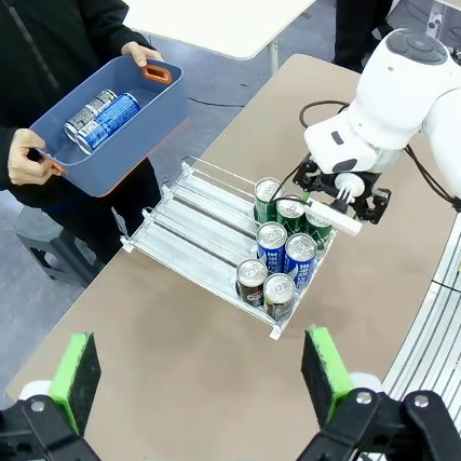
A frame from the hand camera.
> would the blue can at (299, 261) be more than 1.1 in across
Yep.
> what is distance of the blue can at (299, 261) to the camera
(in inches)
24.1
